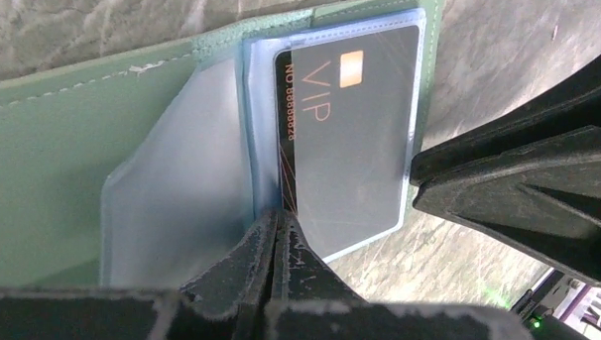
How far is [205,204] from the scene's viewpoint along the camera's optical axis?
0.441 feet

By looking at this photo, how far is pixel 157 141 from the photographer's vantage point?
4.59 inches

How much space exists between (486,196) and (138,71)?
123mm

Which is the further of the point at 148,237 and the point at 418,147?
the point at 418,147

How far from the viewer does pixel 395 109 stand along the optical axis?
0.161 meters

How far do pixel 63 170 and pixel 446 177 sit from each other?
4.79 inches

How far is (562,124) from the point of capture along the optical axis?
6.21 inches

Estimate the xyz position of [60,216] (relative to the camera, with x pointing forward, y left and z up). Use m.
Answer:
(0.109, 0.062, -0.012)

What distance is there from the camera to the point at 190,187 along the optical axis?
12.9cm

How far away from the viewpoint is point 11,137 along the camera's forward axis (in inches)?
3.74

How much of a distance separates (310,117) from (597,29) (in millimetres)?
238

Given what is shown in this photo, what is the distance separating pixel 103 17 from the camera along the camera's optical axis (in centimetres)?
9.7

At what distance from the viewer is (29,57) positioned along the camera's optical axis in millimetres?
91

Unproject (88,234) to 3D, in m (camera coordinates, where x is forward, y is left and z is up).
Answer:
(0.116, 0.058, -0.018)

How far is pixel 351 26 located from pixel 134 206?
0.280 ft

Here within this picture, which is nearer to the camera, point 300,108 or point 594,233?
point 300,108

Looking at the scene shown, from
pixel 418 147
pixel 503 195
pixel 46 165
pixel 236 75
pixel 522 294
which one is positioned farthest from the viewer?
pixel 522 294

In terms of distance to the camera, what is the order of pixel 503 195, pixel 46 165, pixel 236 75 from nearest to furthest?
pixel 46 165
pixel 236 75
pixel 503 195

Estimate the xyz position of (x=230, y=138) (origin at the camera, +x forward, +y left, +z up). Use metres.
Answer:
(0.130, 0.021, 0.010)

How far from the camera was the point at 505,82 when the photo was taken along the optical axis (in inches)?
8.82

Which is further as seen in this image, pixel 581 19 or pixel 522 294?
pixel 522 294

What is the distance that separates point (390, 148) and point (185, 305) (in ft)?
0.458
